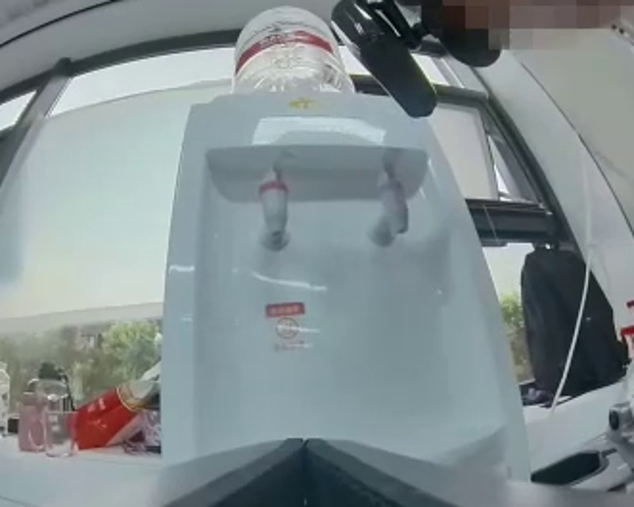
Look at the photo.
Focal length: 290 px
i need the depth for the spot at (x=456, y=316)
Tell me briefly.

Close to 24.6 cm.

Give me the range from the camera to the spot at (x=493, y=96). Tell me briefly.

144.4 cm.

what is the distance from camera to the spot at (x=466, y=234) minus the distance to the spot at (x=284, y=398)
Tell me briefly.

Around 6.3 cm, I think.

is the camera less than 100 cm away from the spot at (x=146, y=423)

Yes.

Does the spot at (x=190, y=43) lie beyond 70 cm of the camera?

Yes.

How much distance separates the camera from the spot at (x=462, y=259)? Tell me briefly.

Depth: 26.1 cm.

distance from the spot at (x=493, y=96) to the spot at (x=462, y=259)? Tell me briefly.

Just about 171.8 cm.

